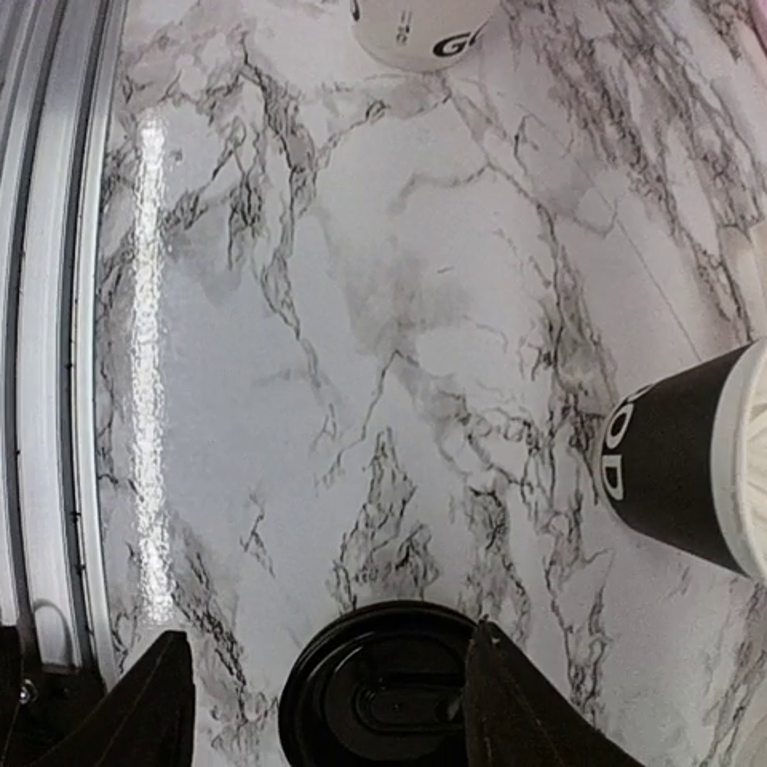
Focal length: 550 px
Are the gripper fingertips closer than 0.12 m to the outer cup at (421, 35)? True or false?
false
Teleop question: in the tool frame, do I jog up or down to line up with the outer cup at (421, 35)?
up
